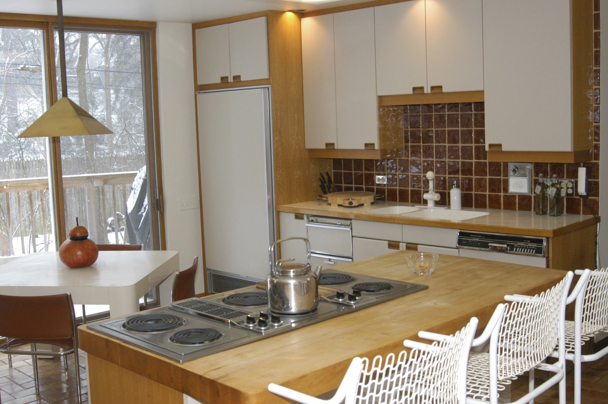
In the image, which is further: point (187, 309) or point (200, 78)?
point (200, 78)

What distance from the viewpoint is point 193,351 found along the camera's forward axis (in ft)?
6.48

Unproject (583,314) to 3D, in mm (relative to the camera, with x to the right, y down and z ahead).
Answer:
(1216, 491, 2768)

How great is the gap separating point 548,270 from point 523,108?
4.78 ft

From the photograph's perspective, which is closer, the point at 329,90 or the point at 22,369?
the point at 22,369

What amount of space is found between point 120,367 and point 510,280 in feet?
5.56

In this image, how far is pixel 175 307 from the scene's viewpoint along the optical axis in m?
2.52

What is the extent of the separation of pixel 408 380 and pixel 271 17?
3.77 meters

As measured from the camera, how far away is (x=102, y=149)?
5441 millimetres

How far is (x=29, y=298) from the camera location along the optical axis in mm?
3207

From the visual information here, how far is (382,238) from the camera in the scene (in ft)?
15.3

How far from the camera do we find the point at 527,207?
4574mm

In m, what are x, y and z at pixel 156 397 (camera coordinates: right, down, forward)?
(-0.49, 0.65, 2.12)

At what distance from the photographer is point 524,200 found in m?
4.57

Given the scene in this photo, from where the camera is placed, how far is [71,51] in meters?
5.23

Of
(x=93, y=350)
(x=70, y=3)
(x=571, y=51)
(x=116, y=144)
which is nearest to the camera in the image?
(x=93, y=350)

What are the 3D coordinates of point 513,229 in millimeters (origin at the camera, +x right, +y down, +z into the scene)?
(1285, 166, 3898)

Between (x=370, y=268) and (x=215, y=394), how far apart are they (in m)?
1.53

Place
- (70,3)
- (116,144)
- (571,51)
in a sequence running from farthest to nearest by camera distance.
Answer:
1. (116,144)
2. (70,3)
3. (571,51)

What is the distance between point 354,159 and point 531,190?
162 centimetres

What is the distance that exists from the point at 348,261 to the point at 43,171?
8.34ft

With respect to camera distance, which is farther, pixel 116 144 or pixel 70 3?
pixel 116 144

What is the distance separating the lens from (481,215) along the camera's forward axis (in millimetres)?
4465
